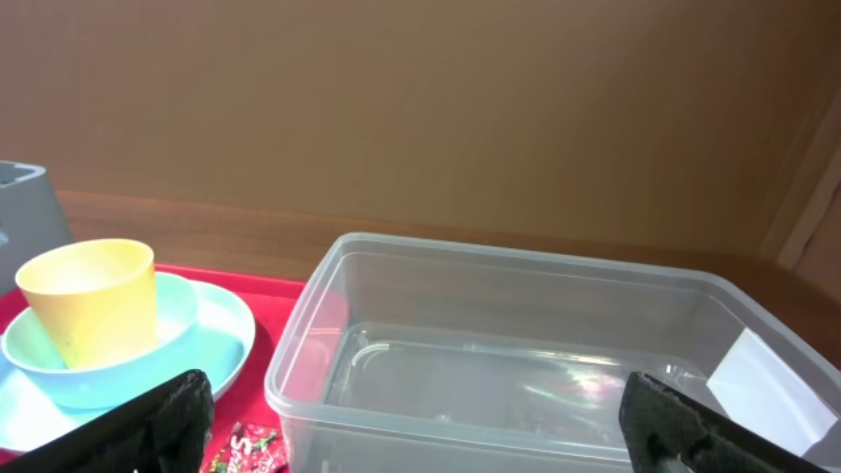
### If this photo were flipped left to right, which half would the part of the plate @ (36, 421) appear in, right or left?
Right.

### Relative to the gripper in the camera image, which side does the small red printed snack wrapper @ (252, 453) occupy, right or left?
Left.

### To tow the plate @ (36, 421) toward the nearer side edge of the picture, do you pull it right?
No.

